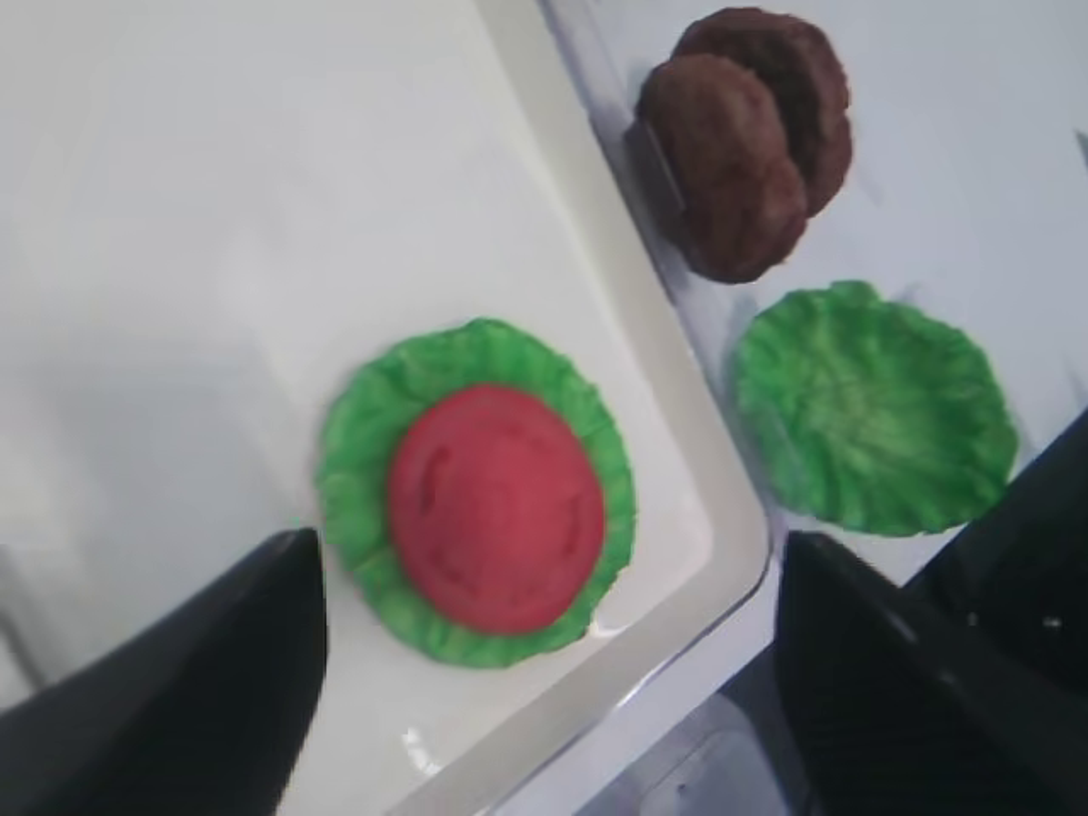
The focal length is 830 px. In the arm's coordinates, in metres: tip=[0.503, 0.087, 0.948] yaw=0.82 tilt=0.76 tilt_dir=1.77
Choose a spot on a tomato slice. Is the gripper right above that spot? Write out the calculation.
Tomato slice: pixel (497, 509)
Going straight down, the gripper lands at: (285, 562)
Error right in the picture ≈ 0.051 m
Error up in the picture ≈ 0.015 m
Picture right, in the arm's axes = (cos(yaw), sin(yaw)) = (cos(0.82), sin(0.82)) = (0.682, 0.731)
Picture up, in the arm's axes = (-sin(yaw), cos(yaw)) = (-0.731, 0.682)
Move = error right × picture right + error up × picture up = 0.051 × (0.682, 0.731) + 0.015 × (-0.731, 0.682) = (0.024, 0.048) m
Goal = tip + move = (0.503, 0.087) + (0.024, 0.048) = (0.527, 0.135) m
Length of the move = √(0.024² + 0.048²) = 0.054 m
Lined up (within 0.02 m)? 0.054 ≥ 0.02, so no
